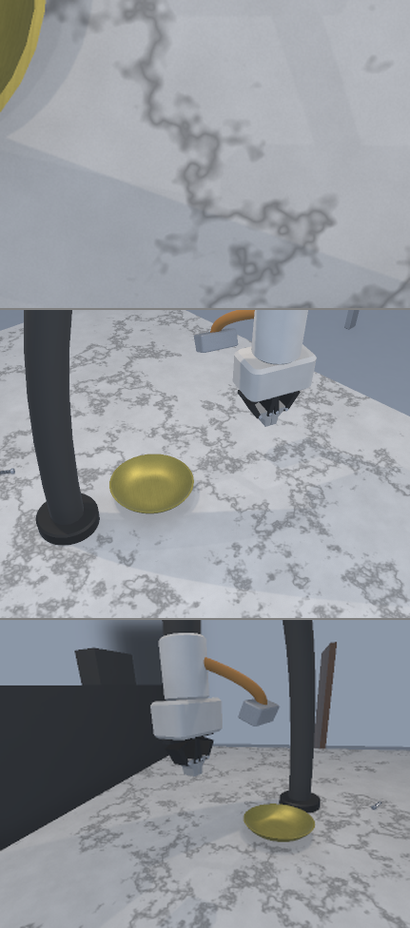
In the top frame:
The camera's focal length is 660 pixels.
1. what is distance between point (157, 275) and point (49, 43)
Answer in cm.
~9.5 centimeters
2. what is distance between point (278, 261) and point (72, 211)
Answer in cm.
~8.1 centimeters
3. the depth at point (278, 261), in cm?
Around 25.2 centimeters.
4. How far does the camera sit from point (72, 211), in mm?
The camera is 245 millimeters from point (72, 211).
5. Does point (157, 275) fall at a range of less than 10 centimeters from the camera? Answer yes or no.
no
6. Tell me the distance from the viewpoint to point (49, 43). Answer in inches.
Depth: 8.9 inches.
